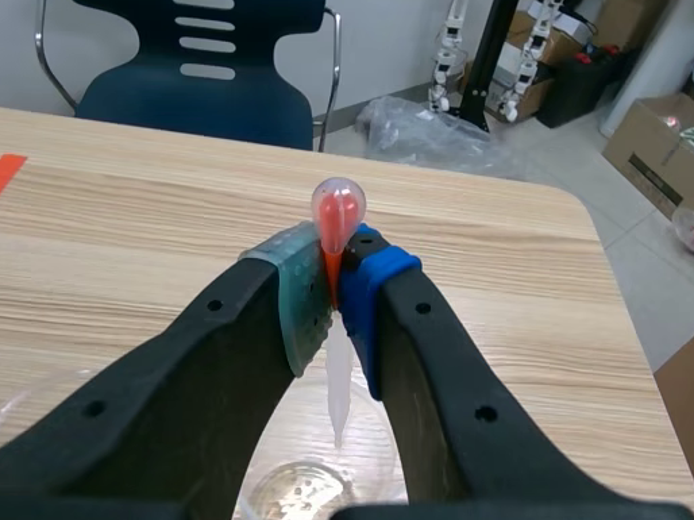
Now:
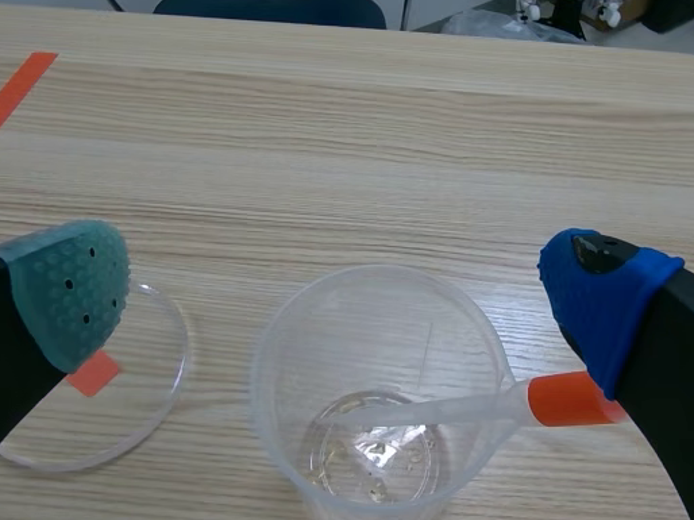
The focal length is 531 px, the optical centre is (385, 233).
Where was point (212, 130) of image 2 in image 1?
[170, 237]
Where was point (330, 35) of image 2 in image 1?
[270, 155]
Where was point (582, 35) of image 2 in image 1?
[486, 126]
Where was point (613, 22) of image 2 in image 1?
[511, 117]
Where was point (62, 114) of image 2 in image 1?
[34, 215]
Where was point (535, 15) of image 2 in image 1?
[444, 106]
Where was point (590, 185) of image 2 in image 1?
[472, 295]
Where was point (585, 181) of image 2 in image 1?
[468, 291]
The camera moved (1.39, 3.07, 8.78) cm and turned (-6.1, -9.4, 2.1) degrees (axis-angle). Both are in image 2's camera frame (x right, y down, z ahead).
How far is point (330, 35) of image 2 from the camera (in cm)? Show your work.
Same point in image 1: (270, 155)
Lens distortion: small
With the camera's turn undone = (270, 155) rotated by (6.1, 9.4, -2.1) degrees = (354, 101)
Shift in y = 101 − 35 = 66 px
Pixels from centre = 101 − 233 = -132 px
Depth = (focal length × move down − pixels from centre × move ahead) ÷ shift = (531 × 3.07 − (-132) × 8.78) ÷ 66 = (1630.17 − (-1158.96)) ÷ 66 = 2789.13 ÷ 66 = 42.3 cm
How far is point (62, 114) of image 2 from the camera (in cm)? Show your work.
Same point in image 1: (34, 215)
Lens distortion: small
With the camera's turn undone = (34, 215) rotated by (6.1, 9.4, -2.1) degrees = (144, 172)
Shift in x = 144 − 62 = 82 px
Pixels from centre = 144 − 385 = -241 px
Depth = (focal length × move right − pixels from centre × move ahead) ÷ shift = (531 × 1.39 − (-241) × 8.78) ÷ 82 = (738.09 − (-2115.98)) ÷ 82 = 2854.07 ÷ 82 = 34.8 cm
